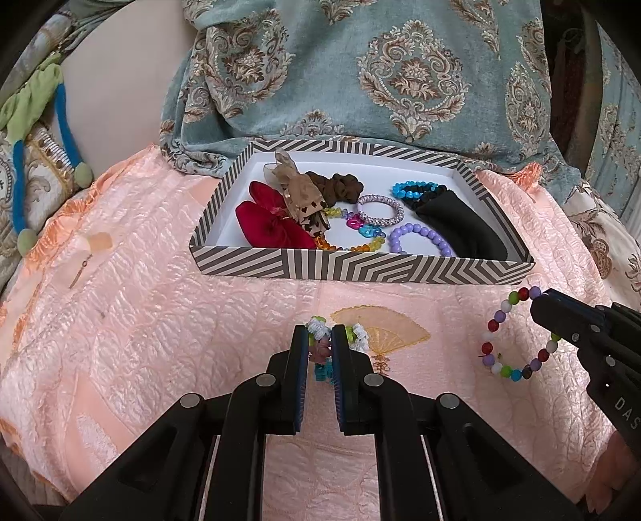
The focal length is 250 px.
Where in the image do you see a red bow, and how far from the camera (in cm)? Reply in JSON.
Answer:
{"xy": [269, 227], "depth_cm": 19.6}

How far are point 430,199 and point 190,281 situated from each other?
26.2 cm

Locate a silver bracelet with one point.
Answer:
(381, 211)

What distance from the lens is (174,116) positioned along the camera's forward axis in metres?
0.33

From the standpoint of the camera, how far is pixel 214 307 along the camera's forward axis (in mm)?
178

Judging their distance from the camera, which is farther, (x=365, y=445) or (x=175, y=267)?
(x=175, y=267)

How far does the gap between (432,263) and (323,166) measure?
228 mm

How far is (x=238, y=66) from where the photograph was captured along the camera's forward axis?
312 mm

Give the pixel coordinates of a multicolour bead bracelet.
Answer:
(505, 361)

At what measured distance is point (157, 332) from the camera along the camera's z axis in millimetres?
157

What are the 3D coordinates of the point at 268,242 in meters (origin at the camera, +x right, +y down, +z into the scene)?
(-0.041, -0.021, 0.190)

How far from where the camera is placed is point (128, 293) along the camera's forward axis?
6.65 inches

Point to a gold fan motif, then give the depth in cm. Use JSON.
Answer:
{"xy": [381, 329], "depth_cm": 17.7}

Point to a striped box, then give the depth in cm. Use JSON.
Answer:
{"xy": [361, 271], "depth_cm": 19.3}

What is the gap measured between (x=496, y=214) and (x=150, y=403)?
0.40 m

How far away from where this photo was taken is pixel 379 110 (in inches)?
13.77

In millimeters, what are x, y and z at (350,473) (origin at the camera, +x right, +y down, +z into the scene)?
(17, 117, 104)

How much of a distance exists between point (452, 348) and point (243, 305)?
0.17 meters

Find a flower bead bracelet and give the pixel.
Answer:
(355, 335)

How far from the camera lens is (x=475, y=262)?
7.09 inches

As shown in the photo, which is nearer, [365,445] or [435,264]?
[365,445]

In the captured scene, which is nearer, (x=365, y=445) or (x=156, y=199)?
(x=365, y=445)

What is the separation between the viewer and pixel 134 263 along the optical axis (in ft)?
0.61
